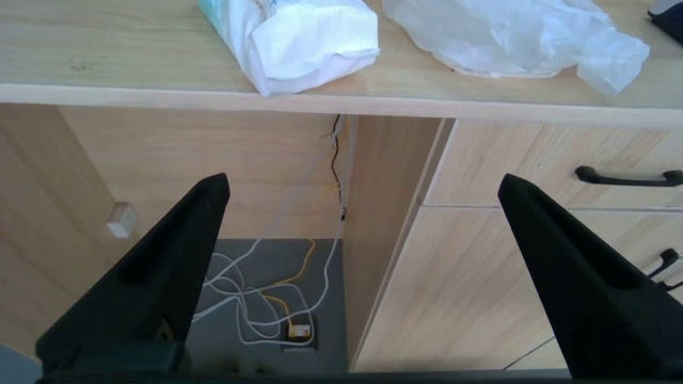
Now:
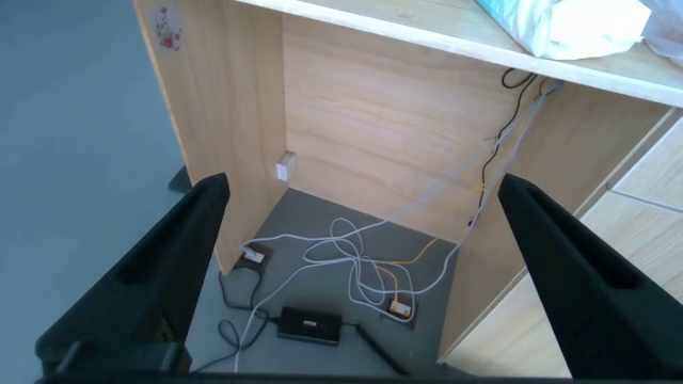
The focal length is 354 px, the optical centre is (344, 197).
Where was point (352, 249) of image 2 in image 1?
[232, 285]
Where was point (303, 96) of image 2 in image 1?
[102, 139]
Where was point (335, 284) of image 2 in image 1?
[222, 332]
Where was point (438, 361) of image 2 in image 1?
[349, 370]
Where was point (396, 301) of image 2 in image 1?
[292, 325]
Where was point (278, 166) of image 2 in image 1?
[110, 226]
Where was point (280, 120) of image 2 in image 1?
[84, 173]
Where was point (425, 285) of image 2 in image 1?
[318, 295]
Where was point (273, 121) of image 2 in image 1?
[73, 179]
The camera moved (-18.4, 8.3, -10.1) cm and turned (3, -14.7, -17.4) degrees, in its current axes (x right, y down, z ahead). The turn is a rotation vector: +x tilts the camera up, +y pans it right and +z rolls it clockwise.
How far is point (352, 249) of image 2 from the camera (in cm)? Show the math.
In image 1: (232, 285)
Lens distortion: small
Without the rotation = (232, 285) rotated by (-3, 14.7, 17.4) degrees = (302, 277)
Disparity in x = 302 − 352 = -50 px
Pixels from centre = 302 − 344 = -42 px
Depth = (focal length × move right − pixels from centre × move ahead) / disparity = (354 × (-18.4) − (-42) × (-10.1)) / (-50) = (-6513.6 − 424.2) / (-50) = -6937.8 / (-50) = 138.8 cm
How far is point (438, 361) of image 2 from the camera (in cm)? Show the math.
In image 1: (349, 370)
Lens distortion: small
Without the rotation = (349, 370) rotated by (-3, 14.7, 17.4) degrees = (384, 404)
Disparity in x = 384 − 438 = -54 px
Pixels from centre = 384 − 344 = 40 px
Depth = (focal length × move right − pixels from centre × move ahead) / disparity = (354 × (-18.4) − 40 × (-10.1)) / (-54) = (-6513.6 − (-404)) / (-54) = -6109.6 / (-54) = 113.1 cm
